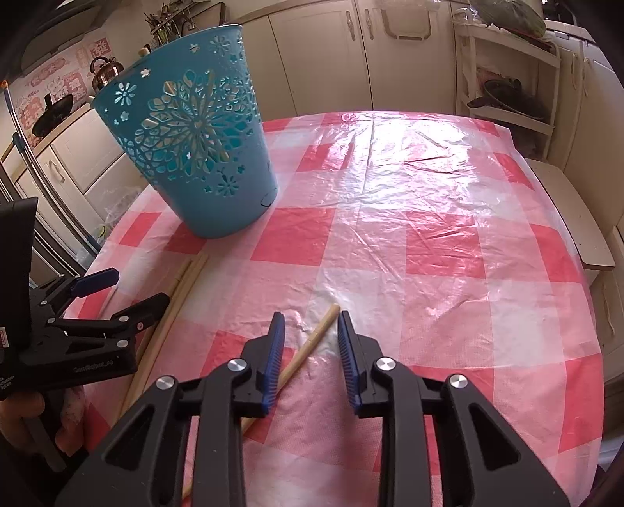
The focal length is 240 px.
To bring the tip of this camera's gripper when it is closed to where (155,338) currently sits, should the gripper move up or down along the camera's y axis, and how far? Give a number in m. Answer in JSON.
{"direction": "down", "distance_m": 0.021}

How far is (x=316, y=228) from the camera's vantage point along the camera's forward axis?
18.1cm

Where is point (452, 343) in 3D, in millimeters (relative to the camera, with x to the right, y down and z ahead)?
(75, 44, 107)

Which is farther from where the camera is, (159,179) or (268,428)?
(159,179)

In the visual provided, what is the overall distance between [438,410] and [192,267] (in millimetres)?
194

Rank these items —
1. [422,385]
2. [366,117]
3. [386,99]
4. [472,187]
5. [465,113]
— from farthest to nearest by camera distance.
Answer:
[386,99]
[465,113]
[366,117]
[472,187]
[422,385]

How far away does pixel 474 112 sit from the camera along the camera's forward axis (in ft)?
1.701

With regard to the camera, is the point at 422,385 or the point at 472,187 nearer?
the point at 422,385

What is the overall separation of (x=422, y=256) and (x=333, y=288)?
0.062 meters

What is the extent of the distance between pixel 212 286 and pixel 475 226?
203 millimetres

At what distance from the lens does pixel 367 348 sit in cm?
9.0

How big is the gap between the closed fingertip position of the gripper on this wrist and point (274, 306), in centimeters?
3.2

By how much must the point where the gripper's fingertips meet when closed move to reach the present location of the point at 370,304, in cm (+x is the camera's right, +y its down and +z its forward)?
(3.2, -1.2, 0.5)

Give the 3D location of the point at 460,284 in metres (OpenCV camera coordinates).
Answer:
(0.090, 0.014, 0.126)

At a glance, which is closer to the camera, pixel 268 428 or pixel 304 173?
pixel 268 428

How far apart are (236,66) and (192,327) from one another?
0.601 ft

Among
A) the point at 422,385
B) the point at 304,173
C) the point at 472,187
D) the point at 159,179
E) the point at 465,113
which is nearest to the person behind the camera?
the point at 422,385

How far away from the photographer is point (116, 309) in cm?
17.5

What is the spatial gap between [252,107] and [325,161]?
0.107 meters

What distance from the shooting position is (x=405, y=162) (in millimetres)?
211

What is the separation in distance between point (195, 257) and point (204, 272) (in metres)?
0.023

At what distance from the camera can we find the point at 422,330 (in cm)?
11.7

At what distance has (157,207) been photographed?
26.7 cm

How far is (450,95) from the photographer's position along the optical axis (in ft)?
2.262

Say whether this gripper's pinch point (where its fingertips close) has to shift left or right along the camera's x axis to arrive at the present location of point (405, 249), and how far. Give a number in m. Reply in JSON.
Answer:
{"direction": "right", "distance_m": 0.061}

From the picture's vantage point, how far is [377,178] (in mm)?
203

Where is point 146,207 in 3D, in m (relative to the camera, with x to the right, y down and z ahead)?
(-0.234, -0.076, 0.275)
